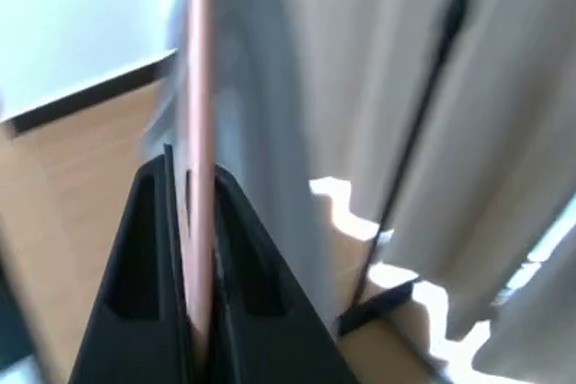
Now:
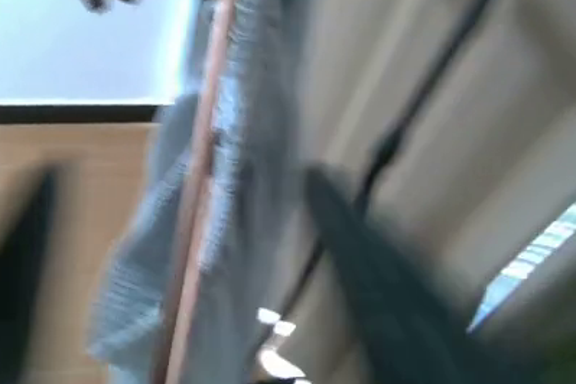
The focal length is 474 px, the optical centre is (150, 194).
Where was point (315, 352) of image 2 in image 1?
[424, 246]
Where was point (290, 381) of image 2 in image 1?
[407, 288]
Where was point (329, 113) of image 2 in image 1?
out of view
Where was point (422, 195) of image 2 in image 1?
[500, 49]
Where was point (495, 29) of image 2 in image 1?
out of view
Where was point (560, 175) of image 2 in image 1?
out of view
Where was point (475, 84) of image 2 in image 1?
out of view
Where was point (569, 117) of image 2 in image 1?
out of view
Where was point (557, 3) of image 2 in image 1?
out of view
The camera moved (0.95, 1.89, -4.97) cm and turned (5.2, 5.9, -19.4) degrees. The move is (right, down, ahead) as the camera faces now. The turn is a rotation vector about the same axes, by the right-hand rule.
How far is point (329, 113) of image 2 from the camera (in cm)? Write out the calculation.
In image 1: out of view, so can't triangulate
Depth ≈ 96.4 cm
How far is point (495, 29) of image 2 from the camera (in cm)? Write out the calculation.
In image 1: out of view, so can't triangulate
Depth ≈ 65.3 cm
